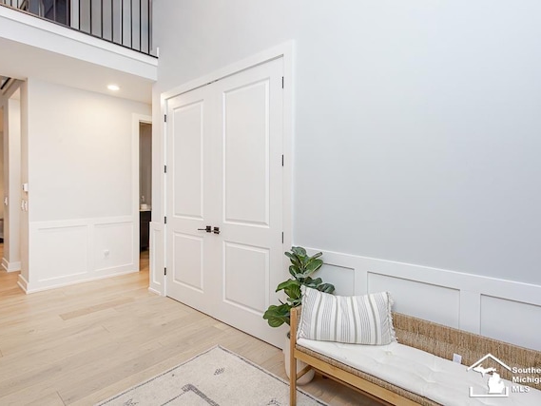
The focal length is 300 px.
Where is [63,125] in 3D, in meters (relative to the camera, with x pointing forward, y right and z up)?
(3.98, -2.74, 1.02)

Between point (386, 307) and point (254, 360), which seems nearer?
point (386, 307)

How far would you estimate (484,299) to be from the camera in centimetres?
152

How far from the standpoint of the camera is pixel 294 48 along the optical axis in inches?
88.9

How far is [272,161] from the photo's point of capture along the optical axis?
244 cm

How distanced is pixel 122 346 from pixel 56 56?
2878 millimetres

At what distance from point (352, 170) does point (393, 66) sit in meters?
0.67

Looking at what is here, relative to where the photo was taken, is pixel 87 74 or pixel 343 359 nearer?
pixel 343 359

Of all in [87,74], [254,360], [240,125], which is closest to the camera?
[254,360]

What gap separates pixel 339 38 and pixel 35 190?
3.95m

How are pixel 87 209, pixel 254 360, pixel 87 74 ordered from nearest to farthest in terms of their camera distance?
pixel 254 360 → pixel 87 74 → pixel 87 209

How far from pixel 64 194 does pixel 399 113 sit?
418cm

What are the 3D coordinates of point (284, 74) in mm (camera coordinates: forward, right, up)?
(2321, 113, 1002)

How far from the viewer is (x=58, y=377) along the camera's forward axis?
2.07 meters

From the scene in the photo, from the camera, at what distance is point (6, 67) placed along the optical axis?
332 centimetres

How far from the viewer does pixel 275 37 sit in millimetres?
2391

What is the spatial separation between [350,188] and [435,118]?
643 millimetres

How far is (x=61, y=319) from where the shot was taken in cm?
301

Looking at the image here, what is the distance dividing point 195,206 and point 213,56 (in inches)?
60.0

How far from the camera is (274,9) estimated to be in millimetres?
2383

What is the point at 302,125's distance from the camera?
223cm

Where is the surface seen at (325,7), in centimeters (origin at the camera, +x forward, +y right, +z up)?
(207, 39, 137)

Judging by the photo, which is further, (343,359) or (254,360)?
(254,360)
